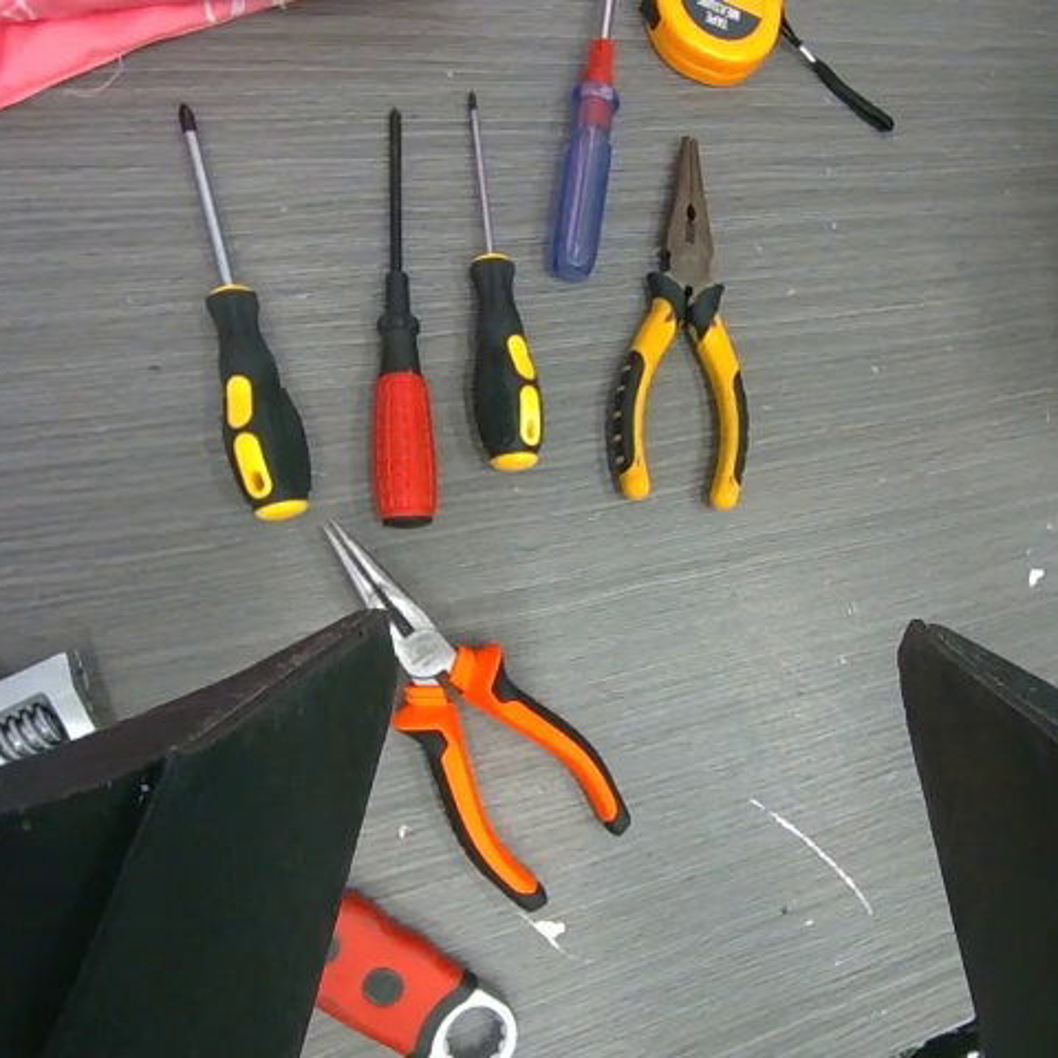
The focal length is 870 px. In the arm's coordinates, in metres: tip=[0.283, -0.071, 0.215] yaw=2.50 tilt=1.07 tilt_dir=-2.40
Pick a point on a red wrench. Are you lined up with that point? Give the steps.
Red wrench: pixel (404, 990)
Spot straight below the gripper: (494, 647)
Gap right in the image ~ -0.026 m
Gap up in the image ~ -0.119 m
Image right, in the arm's axes = (cos(yaw), sin(yaw)) = (cos(2.50), sin(2.50)) = (-0.801, 0.598)
Image up, in the arm's axes = (-sin(yaw), cos(yaw)) = (-0.598, -0.801)
Move = gap right * image right + gap up * image up = -0.026 * (-0.801, 0.598) + (-0.119) * (-0.598, -0.801) = (0.092, 0.080) m
Target = tip + move = (0.283, -0.071) + (0.092, 0.080) = (0.375, 0.009) m
Length of the move = sqrt(0.092**2 + 0.080**2) = 0.122 m
Lined up (within 0.02 m)? 0.122 >= 0.02, so no
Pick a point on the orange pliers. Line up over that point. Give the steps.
Orange pliers: pixel (459, 776)
Spot straight below the gripper: (494, 647)
Gap right in the image ~ -0.010 m
Gap up in the image ~ -0.046 m
Image right, in the arm's axes = (cos(yaw), sin(yaw)) = (cos(2.50), sin(2.50)) = (-0.801, 0.598)
Image up, in the arm's axes = (-sin(yaw), cos(yaw)) = (-0.598, -0.801)
Move = gap right * image right + gap up * image up = -0.010 * (-0.801, 0.598) + (-0.046) * (-0.598, -0.801) = (0.036, 0.031) m
Target = tip + move = (0.283, -0.071) + (0.036, 0.031) = (0.319, -0.040) m
Length of the move = sqrt(0.036**2 + 0.031**2) = 0.048 m
Lined up before the move (within 0.02 m)? 0.048 >= 0.02, so no
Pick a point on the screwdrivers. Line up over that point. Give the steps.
Screwdrivers: pixel (402, 408)
Spot straight below the gripper: (494, 647)
Gap right in the image ~ -0.037 m
Gap up in the image ~ 0.086 m
Image right, in the arm's axes = (cos(yaw), sin(yaw)) = (cos(2.50), sin(2.50)) = (-0.801, 0.598)
Image up, in the arm's axes = (-sin(yaw), cos(yaw)) = (-0.598, -0.801)
Move = gap right * image right + gap up * image up = -0.037 * (-0.801, 0.598) + 0.086 * (-0.598, -0.801) = (-0.022, -0.091) m
Target = tip + move = (0.283, -0.071) + (-0.022, -0.091) = (0.261, -0.162) m
Length of the move = sqrt((-0.022)**2 + (-0.091)**2) = 0.094 m
Lined up before the move (within 0.02 m)? 0.094 >= 0.02, so no
